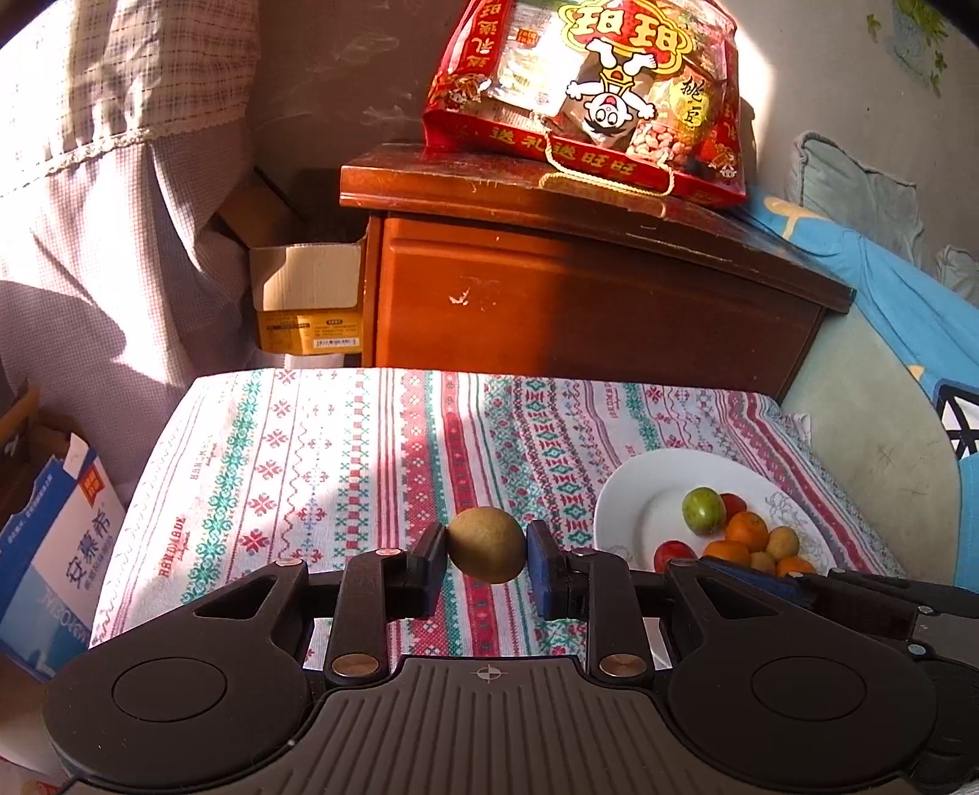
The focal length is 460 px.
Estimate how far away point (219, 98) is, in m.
0.322
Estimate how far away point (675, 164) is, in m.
0.454
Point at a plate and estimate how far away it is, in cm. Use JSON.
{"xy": [636, 507], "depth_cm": 29.0}
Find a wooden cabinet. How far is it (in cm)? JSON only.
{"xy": [582, 293], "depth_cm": 35.2}
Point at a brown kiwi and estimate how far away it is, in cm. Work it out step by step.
Pixel: (486, 543)
Edges: (485, 506), (488, 584)
Span in the image = sqrt((488 - 485)^2 + (584 - 506)^2) = 78 px
True span: about 2.4 cm
Distance = focal length * true span / span in the image = 460 * 2.4 / 78 = 14.2 cm
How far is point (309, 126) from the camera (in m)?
0.565
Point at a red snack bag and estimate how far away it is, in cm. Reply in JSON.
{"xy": [587, 92], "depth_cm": 39.6}
